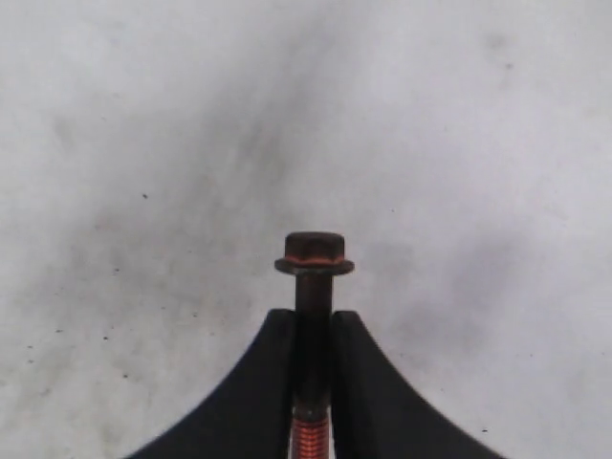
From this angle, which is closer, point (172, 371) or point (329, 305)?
point (329, 305)

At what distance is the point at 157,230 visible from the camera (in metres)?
0.164

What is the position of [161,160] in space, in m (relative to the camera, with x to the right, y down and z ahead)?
(-0.051, -0.017, 0.165)

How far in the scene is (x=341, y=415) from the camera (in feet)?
0.307

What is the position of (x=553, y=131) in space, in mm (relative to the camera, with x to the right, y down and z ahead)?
(95, -30, 185)

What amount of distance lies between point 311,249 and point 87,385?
0.100m

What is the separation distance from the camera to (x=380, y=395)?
7.8 centimetres

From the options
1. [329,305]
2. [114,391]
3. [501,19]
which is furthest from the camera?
[501,19]

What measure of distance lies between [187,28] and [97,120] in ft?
0.149

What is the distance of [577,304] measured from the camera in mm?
182

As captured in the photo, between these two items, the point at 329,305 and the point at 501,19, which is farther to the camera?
the point at 501,19

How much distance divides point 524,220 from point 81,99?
16.6 cm

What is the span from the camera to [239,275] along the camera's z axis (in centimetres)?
16.6

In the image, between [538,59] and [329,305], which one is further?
[538,59]

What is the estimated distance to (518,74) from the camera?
0.184 metres

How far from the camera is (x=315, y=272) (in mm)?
108

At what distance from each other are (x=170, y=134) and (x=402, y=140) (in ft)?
0.276

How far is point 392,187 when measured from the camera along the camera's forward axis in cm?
17.5

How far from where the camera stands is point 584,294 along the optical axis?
0.599 ft

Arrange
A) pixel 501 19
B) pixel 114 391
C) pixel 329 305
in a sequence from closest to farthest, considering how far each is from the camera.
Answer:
pixel 329 305, pixel 114 391, pixel 501 19

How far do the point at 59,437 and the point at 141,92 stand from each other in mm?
118

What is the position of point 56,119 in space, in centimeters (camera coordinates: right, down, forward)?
(-8.5, -3.0, 16.1)
